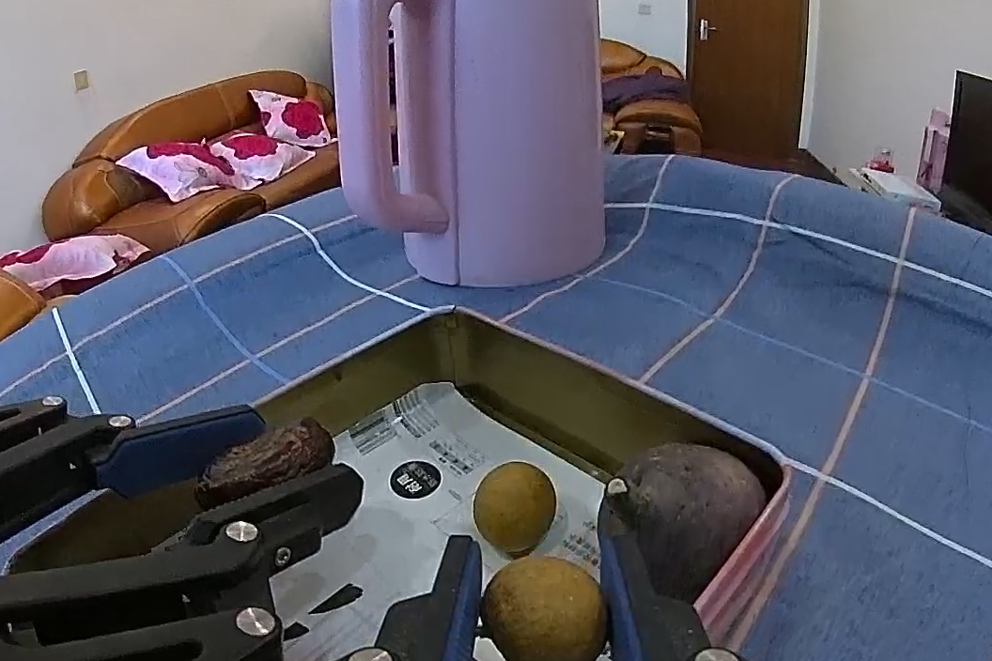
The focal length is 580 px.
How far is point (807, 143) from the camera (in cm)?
364.6
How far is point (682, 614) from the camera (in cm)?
9.1
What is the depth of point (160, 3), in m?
1.943
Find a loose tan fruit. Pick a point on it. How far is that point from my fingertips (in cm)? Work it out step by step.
Where the fingertips would meet: at (539, 561), depth ≈ 12.9 cm
Loose tan fruit: at (515, 507), depth ≈ 17.4 cm
Ahead = object depth - fingertip depth = 17.4 - 12.9 = 4.5 cm
Right of the fingertips ≈ -0.7 cm
Down from the fingertips ≈ -0.5 cm
Distance = √(ahead² + right² + down²) = √(4.5² + (-0.7)² + (-0.5)²) = 4.6 cm
